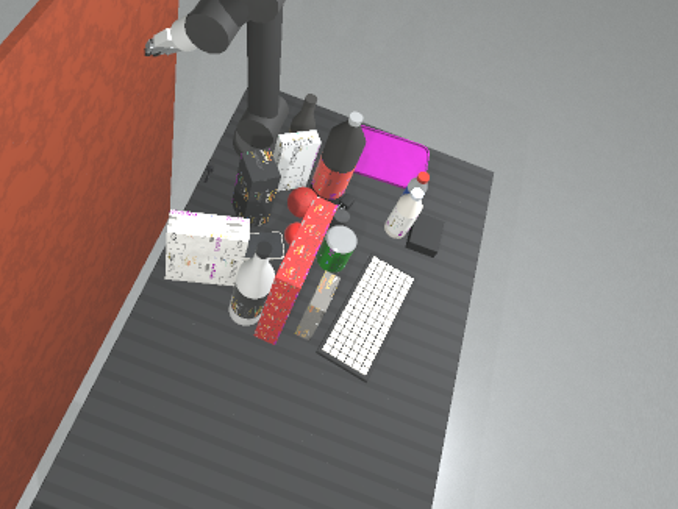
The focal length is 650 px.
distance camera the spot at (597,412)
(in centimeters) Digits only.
267

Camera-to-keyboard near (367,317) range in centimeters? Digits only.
153

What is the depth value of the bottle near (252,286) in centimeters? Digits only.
130

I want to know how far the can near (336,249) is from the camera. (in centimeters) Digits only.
149

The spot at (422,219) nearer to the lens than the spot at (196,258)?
No.

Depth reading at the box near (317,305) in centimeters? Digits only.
134

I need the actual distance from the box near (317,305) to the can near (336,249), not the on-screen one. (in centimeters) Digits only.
19

